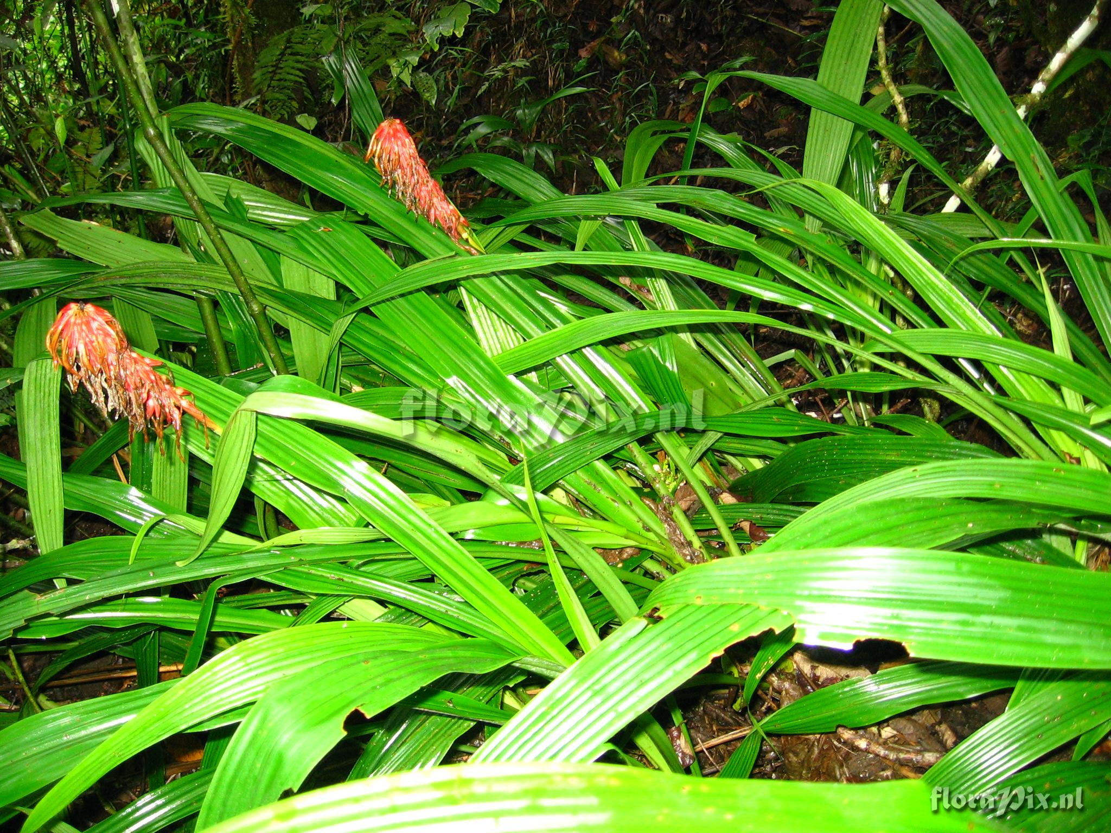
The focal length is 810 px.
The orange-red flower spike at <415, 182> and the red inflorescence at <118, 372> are 0.363m apart.
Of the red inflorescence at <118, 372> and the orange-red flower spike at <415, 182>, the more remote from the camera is the orange-red flower spike.
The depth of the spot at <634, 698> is 0.518m.
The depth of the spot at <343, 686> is 0.579m.
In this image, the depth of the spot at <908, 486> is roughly 0.602m.
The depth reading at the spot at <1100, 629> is 0.509m.
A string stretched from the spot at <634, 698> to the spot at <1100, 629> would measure 0.295m.
